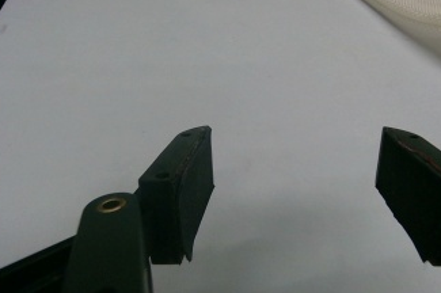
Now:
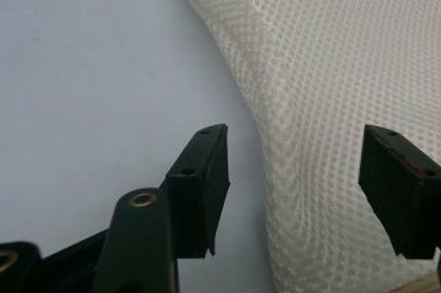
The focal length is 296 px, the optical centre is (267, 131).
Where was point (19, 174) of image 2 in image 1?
[174, 121]
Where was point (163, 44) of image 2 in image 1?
[275, 58]
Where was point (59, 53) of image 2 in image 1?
[194, 49]
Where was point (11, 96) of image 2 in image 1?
[160, 70]
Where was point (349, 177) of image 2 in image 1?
hidden
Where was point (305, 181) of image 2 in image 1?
hidden
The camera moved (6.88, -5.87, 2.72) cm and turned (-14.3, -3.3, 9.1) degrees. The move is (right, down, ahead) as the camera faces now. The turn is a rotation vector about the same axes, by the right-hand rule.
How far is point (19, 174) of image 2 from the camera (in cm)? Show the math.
In image 1: (174, 121)
Lens distortion: small
Without the rotation = (174, 121) rotated by (14.3, 3.3, -9.1) degrees = (183, 60)
Shift in x = 183 - 19 = 164 px
Pixels from centre = 183 - 267 = -84 px
Depth = (focal length * move right - pixels from centre * move ahead) / shift = (296 * 6.88 - (-84) * 2.72) / 164 = (2036.48 - (-228.48)) / 164 = 2264.96 / 164 = 13.8 cm
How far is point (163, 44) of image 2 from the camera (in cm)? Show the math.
In image 1: (275, 58)
Lens distortion: small
Without the rotation = (275, 58) rotated by (14.3, 3.3, -9.1) degrees = (275, -29)
Shift in x = 275 - 163 = 112 px
Pixels from centre = 275 - 267 = 8 px
Depth = (focal length * move right - pixels from centre * move ahead) / shift = (296 * 6.88 - 8 * 2.72) / 112 = (2036.48 - 21.76) / 112 = 2014.72 / 112 = 18.0 cm
